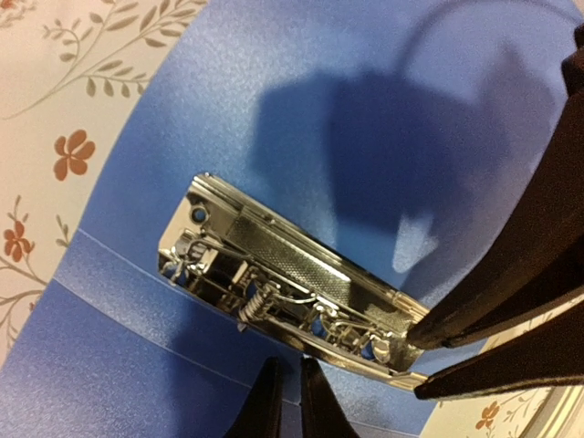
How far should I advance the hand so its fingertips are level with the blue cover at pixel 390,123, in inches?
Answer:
2.1
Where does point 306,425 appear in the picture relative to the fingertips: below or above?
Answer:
below
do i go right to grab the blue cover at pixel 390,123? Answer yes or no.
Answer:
yes
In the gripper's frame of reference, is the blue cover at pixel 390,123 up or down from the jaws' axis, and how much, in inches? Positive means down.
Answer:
-2.8
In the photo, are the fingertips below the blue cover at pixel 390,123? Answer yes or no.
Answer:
yes
